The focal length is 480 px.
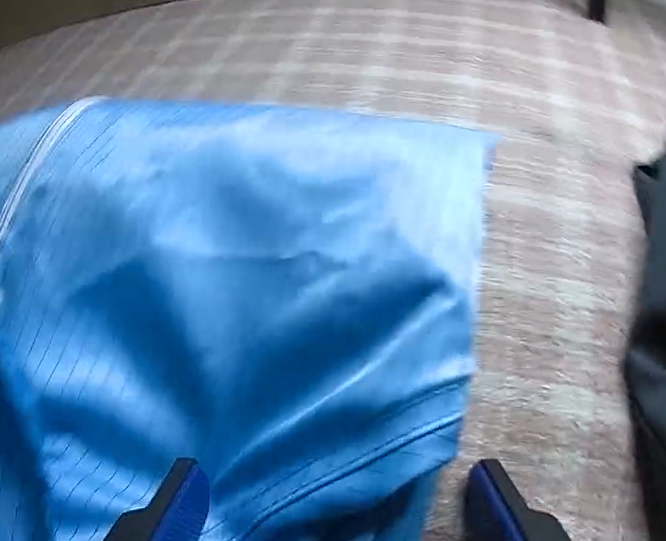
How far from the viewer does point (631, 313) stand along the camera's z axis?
14.2 centimetres

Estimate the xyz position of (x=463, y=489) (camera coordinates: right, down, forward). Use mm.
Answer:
(37, 60, 118)

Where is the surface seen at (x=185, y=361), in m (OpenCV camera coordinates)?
(-0.039, 0.023, 0.120)

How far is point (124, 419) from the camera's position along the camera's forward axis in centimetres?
11.4

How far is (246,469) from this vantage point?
10.7cm

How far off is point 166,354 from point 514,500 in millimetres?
95

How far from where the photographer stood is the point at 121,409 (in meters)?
0.114

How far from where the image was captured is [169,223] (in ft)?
0.439

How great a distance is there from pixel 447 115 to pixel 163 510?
7.89 inches

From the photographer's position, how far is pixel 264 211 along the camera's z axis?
13.6 cm

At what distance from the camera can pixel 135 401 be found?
0.382 feet

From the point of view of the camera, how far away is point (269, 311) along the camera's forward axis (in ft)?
0.404

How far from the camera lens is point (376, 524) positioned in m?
0.110

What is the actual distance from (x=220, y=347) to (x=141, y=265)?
3.5 centimetres

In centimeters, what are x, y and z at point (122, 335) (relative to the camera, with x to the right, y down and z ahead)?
(-5.9, 1.7, 12.4)
